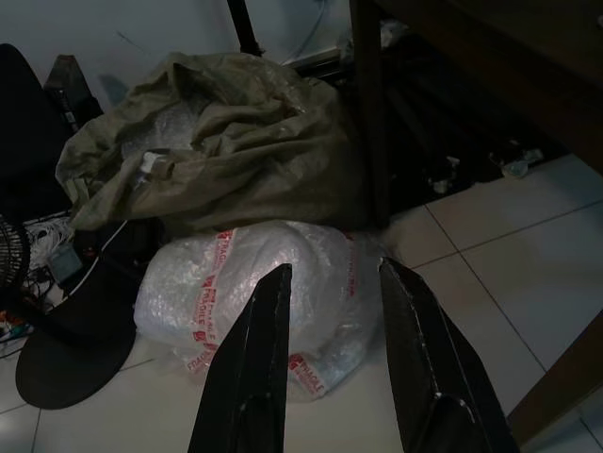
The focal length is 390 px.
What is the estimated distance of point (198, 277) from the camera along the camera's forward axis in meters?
0.737

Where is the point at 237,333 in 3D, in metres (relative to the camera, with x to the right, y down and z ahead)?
(-0.015, 0.023, 0.082)

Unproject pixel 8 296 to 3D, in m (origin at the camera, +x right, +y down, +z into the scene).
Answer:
(-0.555, 0.131, 0.714)

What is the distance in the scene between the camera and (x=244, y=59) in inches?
35.19

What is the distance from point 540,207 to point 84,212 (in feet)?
3.396

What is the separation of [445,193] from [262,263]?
61.6 centimetres

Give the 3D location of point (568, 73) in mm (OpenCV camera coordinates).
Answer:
(180, -105, 269)

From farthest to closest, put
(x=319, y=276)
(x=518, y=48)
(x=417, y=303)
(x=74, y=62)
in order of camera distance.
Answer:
(x=74, y=62) → (x=319, y=276) → (x=518, y=48) → (x=417, y=303)

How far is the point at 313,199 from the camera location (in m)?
0.791

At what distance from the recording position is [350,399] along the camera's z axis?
0.756 meters

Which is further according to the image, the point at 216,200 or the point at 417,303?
the point at 216,200

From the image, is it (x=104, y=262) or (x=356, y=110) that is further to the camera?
(x=104, y=262)

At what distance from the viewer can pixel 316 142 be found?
29.35 inches

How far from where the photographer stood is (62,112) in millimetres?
1110

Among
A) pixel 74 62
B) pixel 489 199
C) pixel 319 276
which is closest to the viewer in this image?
pixel 319 276

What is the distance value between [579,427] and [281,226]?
63.9 cm

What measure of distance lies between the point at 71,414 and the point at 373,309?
2.312 ft

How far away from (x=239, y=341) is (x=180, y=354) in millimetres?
809

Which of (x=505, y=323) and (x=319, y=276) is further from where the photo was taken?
(x=505, y=323)

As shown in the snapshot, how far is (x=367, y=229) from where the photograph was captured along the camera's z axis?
100.4 centimetres

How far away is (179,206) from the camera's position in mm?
717

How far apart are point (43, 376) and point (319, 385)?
0.663 m

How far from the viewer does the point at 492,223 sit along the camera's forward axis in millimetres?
979
